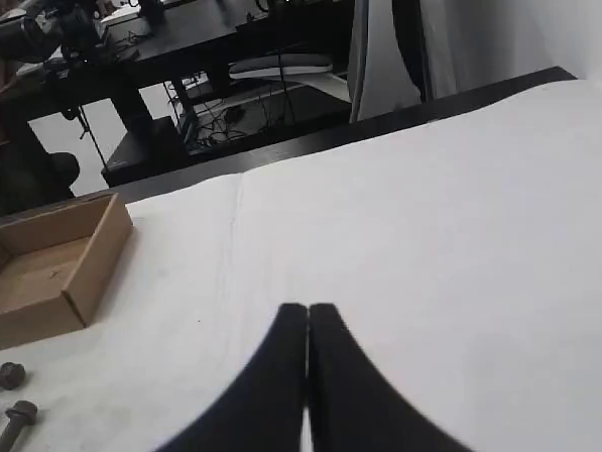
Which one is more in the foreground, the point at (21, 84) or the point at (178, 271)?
point at (178, 271)

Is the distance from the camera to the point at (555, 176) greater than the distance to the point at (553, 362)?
yes

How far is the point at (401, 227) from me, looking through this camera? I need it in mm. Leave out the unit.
390

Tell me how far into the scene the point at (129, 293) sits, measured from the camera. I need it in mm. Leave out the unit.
413

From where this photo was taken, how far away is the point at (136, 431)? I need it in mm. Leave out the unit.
301

